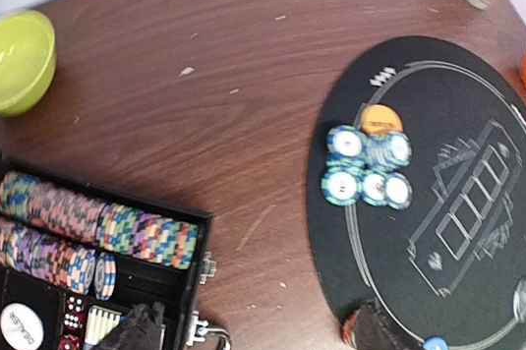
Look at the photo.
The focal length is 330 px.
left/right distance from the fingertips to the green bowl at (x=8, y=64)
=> 28 cm to the left.
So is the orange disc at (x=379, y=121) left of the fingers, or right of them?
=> Right.
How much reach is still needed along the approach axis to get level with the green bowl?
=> Roughly 24 cm.
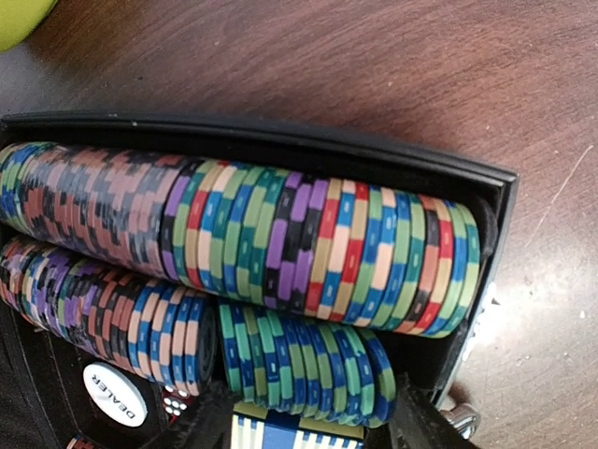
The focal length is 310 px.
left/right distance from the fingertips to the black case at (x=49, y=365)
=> 15 cm to the left.
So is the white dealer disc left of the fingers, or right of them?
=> Left.
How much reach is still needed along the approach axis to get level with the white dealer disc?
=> Roughly 3 cm.
